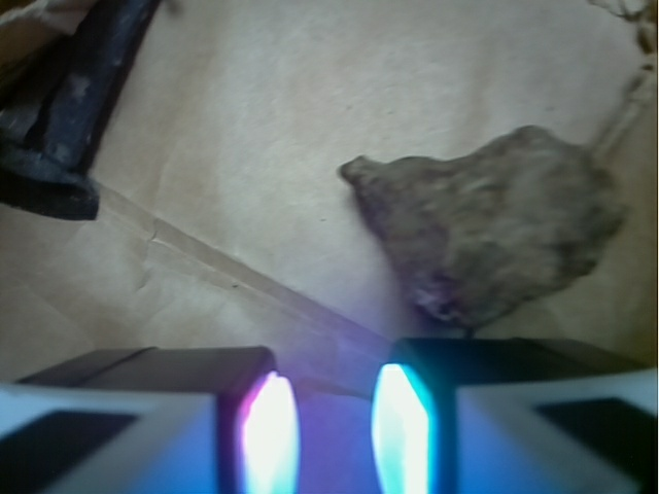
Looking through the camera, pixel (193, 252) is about 0.081m away.
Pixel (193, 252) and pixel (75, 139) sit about 0.041m from each other.
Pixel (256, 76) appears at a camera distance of 0.076m.
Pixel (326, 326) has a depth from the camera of 0.076m.
